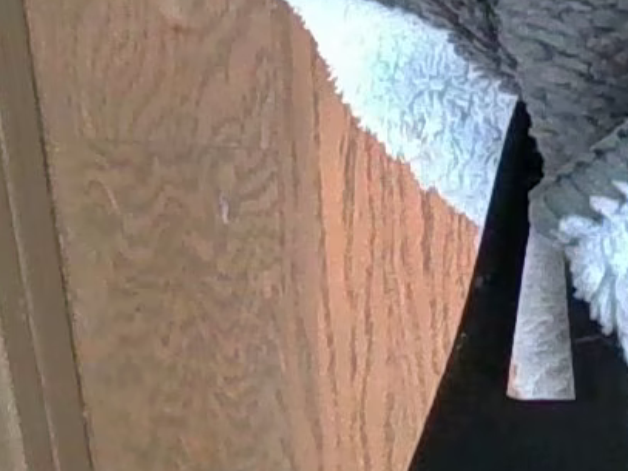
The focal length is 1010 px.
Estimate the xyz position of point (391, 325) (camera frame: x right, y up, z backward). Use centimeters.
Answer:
(4.2, -4.8, -55.4)

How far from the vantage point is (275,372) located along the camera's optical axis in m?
0.584

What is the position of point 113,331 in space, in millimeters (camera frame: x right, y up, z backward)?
(-103, -50, -589)

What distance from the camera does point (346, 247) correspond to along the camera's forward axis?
536 mm

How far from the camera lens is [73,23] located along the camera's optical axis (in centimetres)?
50.4

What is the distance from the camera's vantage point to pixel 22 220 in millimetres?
530

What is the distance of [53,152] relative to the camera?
0.541 m

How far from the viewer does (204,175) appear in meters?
0.531

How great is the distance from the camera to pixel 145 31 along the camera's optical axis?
1.636ft

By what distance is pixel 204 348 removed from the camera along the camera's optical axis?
584mm

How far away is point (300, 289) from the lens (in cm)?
55.4

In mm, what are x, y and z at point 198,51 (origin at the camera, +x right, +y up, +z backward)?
(-53, 87, -498)
